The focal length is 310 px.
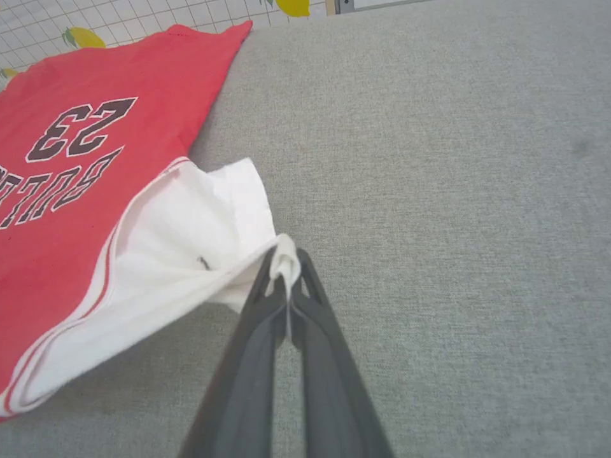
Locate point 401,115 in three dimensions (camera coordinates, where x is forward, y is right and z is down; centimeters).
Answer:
(23.9, 7.2, -8.4)

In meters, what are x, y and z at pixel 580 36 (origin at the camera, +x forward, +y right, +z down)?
(0.277, 0.237, -0.166)

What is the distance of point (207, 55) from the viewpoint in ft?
1.070

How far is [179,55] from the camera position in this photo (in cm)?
33.7

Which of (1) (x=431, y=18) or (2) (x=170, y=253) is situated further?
(1) (x=431, y=18)

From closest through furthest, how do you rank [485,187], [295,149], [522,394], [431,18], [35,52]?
[522,394], [485,187], [295,149], [431,18], [35,52]

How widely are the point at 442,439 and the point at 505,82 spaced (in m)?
0.247

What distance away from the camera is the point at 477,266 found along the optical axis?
0.177 metres

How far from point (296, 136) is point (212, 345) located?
158mm

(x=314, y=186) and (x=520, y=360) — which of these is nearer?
(x=520, y=360)

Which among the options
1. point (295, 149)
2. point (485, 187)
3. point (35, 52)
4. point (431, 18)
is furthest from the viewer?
point (35, 52)

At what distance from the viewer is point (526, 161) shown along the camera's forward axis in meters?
0.208

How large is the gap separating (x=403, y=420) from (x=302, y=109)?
0.220 metres

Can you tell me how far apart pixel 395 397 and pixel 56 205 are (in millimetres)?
264

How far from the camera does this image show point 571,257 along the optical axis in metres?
0.176

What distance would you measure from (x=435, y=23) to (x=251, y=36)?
0.620ft

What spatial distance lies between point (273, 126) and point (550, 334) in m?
0.216

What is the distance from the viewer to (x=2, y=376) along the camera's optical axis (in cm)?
15.0

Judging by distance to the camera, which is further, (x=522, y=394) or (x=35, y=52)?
(x=35, y=52)

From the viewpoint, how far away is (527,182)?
200 millimetres

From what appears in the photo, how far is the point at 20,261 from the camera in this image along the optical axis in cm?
19.9

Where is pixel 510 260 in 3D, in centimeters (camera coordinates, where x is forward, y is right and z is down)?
(17.7, 11.0, 1.7)

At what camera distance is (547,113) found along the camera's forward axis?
22.8cm
